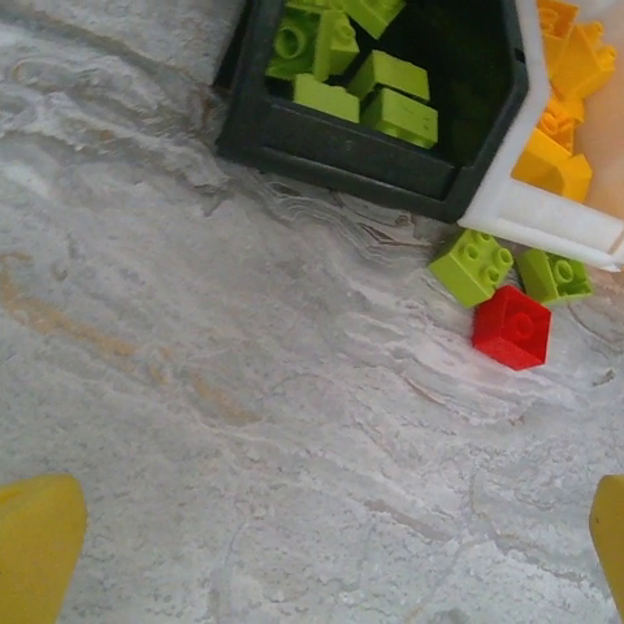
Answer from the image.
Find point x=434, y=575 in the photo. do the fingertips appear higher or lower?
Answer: higher
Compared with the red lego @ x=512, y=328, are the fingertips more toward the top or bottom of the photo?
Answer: bottom
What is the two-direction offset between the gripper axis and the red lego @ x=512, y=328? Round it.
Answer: right 3 in, then down 2 in
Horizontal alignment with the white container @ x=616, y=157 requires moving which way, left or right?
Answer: right
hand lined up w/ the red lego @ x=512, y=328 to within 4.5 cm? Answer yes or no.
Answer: no
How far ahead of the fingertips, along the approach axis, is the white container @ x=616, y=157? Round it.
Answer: 10 in
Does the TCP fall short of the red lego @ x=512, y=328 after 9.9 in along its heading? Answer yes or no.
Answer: no
